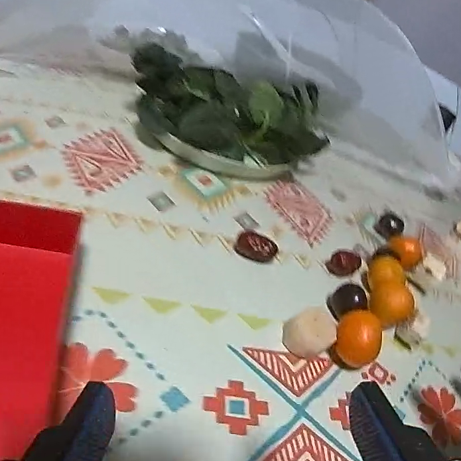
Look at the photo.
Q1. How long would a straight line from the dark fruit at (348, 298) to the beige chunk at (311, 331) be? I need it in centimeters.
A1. ~5.0 cm

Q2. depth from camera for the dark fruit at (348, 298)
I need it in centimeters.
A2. ~27.6 cm

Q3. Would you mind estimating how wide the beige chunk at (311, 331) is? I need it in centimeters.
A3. ~3.6 cm

